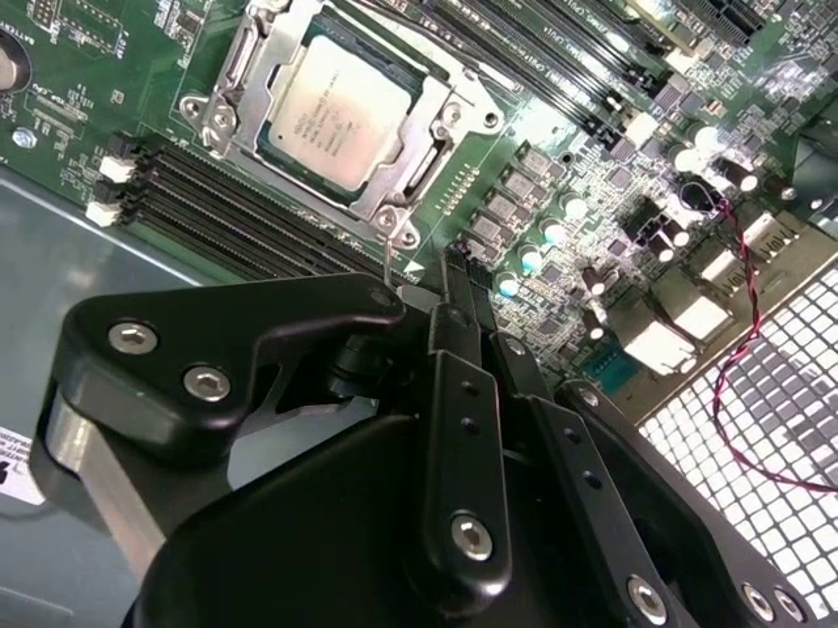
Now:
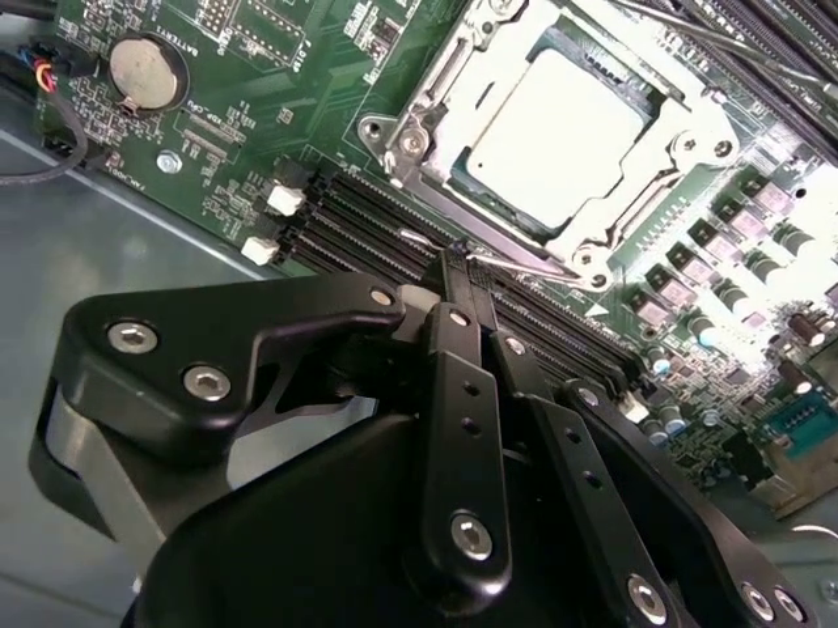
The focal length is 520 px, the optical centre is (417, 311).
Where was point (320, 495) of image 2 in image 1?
on the gripper
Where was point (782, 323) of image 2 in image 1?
[577, 276]
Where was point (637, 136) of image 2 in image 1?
[408, 109]
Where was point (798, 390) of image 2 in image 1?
[592, 335]
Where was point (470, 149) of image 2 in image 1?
[270, 123]
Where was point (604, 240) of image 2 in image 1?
[401, 201]
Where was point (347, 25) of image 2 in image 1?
[156, 17]
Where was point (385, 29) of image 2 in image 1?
[187, 20]
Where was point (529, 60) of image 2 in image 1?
[305, 45]
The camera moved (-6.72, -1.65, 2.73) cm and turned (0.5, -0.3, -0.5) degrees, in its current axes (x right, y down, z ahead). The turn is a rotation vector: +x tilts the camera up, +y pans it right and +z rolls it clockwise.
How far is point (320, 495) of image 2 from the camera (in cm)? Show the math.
Match in image 1: it moves with the camera, so can't triangulate
Estimated depth ~ 6.8 cm
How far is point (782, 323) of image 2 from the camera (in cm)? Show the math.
Match in image 1: (577, 276)
Lens distortion: small
With the camera's turn undone = (577, 276) rotated by (-0.5, 0.3, 0.5) degrees = (580, 282)
Disparity in x = 580 - 782 = -202 px
Pixels from centre = 580 - 417 = 163 px
Depth = (focal length * move right - pixels from centre * move ahead) / disparity = (520 * (-6.72) - 163 * 2.73) / (-202) = (-3494.4 - 444.99) / (-202) = -3939.39 / (-202) = 19.5 cm
